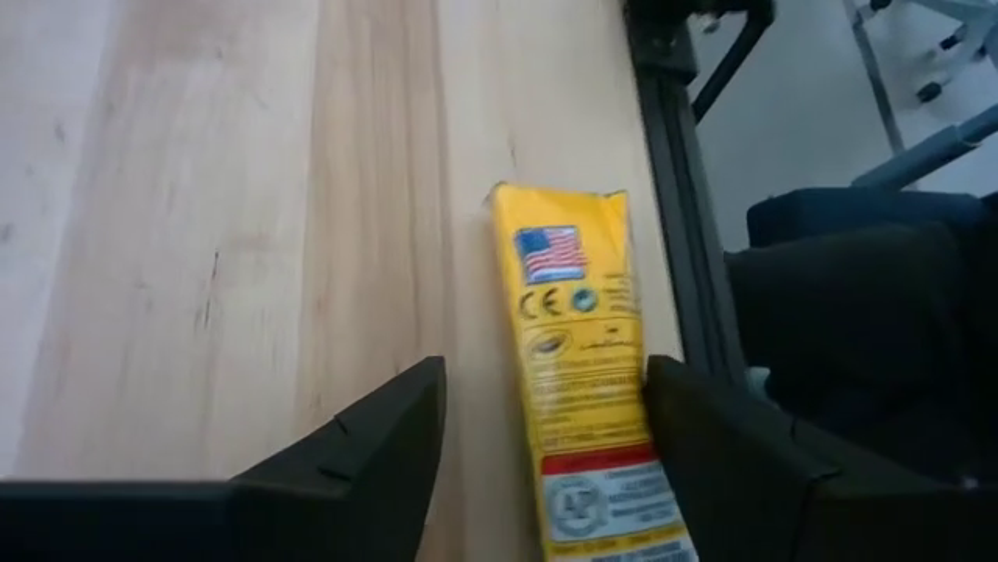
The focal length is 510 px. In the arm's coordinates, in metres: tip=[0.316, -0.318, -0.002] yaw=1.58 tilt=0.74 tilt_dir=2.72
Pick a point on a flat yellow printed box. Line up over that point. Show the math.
Flat yellow printed box: at (580, 389)
Spot straight below the gripper: (549, 373)
Gap right in the picture ≈ 0.002 m
Gap up in the picture ≈ -0.004 m
Picture right, in the arm's axes = (cos(yaw), sin(yaw)) = (cos(1.58), sin(1.58)) = (-0.009, 1.000)
Picture up, in the arm's axes = (-sin(yaw), cos(yaw)) = (-1.000, -0.009)
Move = gap right × picture right + gap up × picture up = 0.002 × (-0.009, 1.000) + (-0.004) × (-1.000, -0.009) = (0.004, 0.002) m
New position = tip + move = (0.316, -0.318) + (0.004, 0.002) = (0.320, -0.316) m
Distance to move = √(0.004² + 0.002²) = 0.004 m
Already lined up (within 0.02 m)? 0.004 < 0.02, so yes
